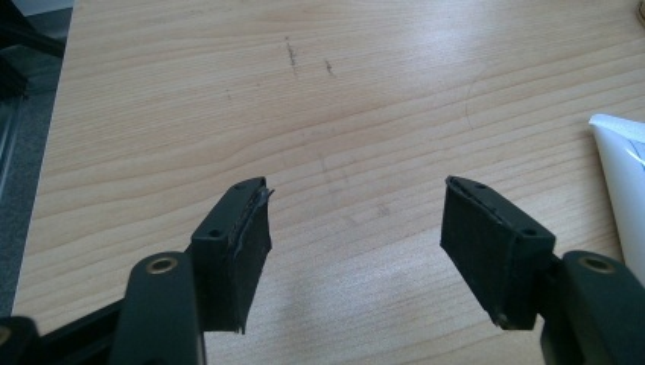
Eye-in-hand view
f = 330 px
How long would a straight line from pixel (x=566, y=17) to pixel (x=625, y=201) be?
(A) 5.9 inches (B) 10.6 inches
A
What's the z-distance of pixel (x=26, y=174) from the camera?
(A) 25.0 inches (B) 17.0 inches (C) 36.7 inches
C
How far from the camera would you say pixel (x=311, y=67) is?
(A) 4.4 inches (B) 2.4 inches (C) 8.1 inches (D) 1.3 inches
C
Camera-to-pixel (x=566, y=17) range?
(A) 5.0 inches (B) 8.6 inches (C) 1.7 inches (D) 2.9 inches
B
